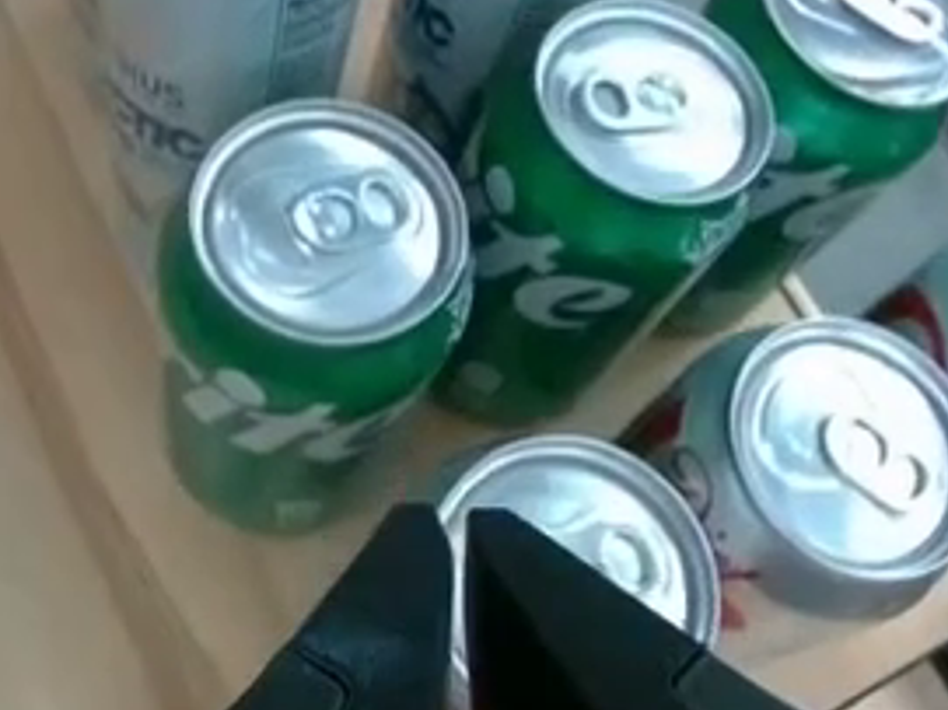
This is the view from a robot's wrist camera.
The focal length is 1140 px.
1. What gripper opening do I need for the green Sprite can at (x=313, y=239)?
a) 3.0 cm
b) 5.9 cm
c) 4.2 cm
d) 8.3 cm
b
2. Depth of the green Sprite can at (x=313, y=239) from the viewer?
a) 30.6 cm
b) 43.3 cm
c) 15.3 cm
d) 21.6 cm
d
